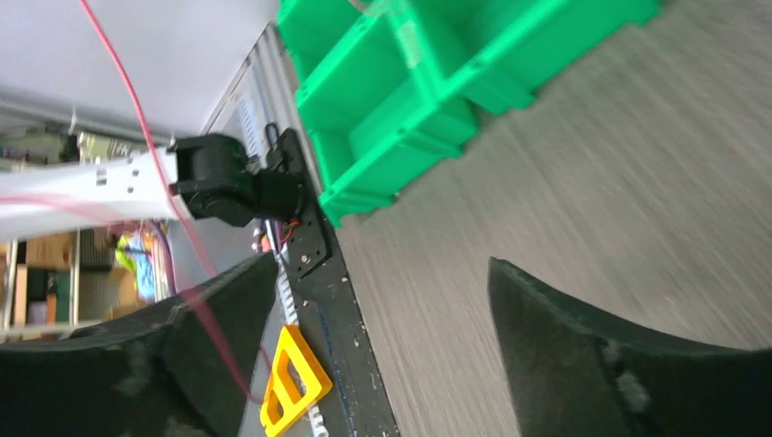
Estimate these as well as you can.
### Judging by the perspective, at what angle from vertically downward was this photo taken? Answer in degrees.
43 deg

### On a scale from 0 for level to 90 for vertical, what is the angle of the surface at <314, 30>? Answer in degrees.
82 deg

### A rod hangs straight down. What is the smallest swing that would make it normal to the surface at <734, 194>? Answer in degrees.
0 deg

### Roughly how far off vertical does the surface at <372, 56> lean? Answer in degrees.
3 deg

